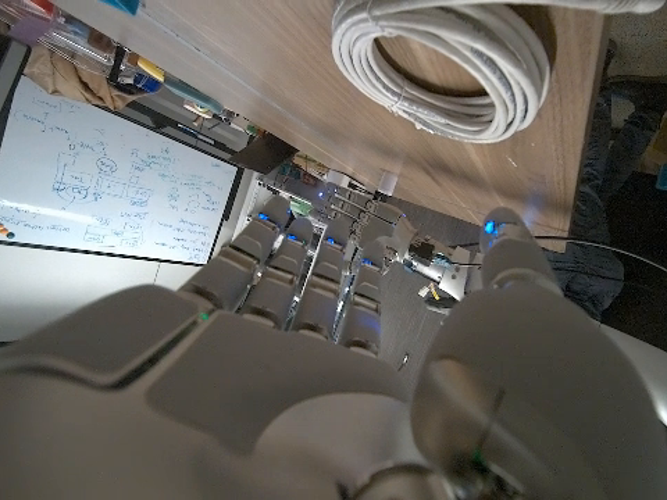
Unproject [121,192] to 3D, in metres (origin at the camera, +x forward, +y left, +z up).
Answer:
(2.017, 1.246, 0.315)

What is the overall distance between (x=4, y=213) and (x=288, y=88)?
2.00 metres

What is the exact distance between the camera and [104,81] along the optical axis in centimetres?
149.7

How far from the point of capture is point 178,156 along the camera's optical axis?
2155 millimetres

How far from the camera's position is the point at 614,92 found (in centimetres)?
128.2

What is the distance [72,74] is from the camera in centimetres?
143.7

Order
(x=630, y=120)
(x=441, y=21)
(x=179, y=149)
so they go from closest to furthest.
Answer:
1. (x=441, y=21)
2. (x=630, y=120)
3. (x=179, y=149)

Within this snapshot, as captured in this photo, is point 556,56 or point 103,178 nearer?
point 556,56

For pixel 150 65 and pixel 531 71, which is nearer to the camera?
pixel 531 71

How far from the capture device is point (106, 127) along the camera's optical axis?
186.7 centimetres

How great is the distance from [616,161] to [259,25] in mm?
1717

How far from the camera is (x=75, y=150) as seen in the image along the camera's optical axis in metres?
1.82

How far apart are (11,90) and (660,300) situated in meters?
2.67

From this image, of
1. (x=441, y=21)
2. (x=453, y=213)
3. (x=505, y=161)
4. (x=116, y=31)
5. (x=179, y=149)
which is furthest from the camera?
(x=179, y=149)

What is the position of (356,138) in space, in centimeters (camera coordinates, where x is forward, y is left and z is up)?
(53.1, -4.2, 17.7)

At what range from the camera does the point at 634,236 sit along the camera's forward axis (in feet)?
5.24

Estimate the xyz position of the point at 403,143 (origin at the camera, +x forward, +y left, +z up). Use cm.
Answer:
(44.8, -10.5, 14.5)

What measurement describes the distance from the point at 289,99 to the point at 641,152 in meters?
1.67

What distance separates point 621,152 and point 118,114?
2591 mm

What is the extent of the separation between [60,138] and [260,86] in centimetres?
181.5

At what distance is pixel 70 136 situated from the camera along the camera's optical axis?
178.4 cm

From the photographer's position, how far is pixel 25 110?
5.410 ft

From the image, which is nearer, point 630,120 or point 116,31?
point 116,31
